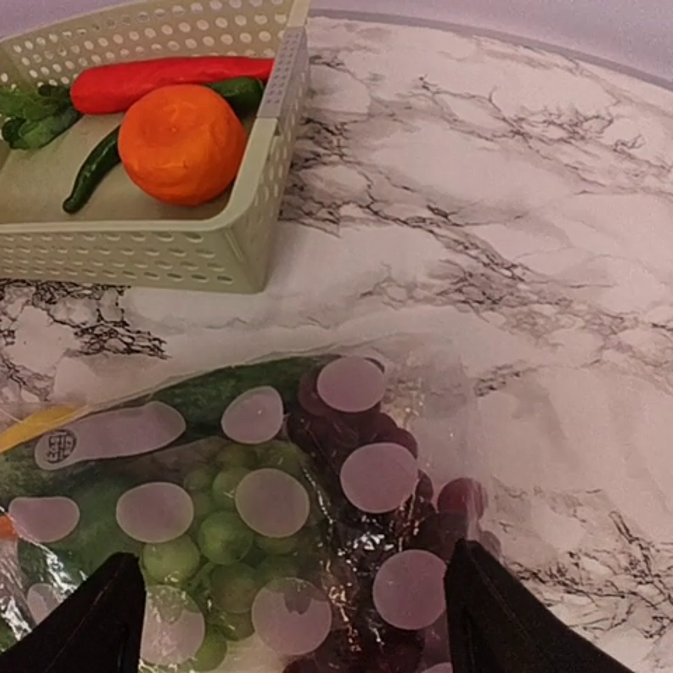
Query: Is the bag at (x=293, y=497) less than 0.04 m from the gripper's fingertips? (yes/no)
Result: No.
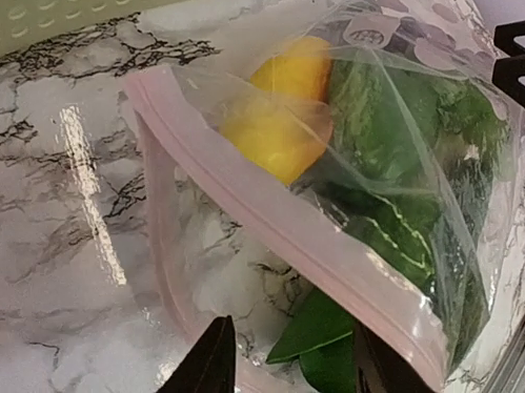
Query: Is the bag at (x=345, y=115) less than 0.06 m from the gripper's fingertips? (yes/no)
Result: No.
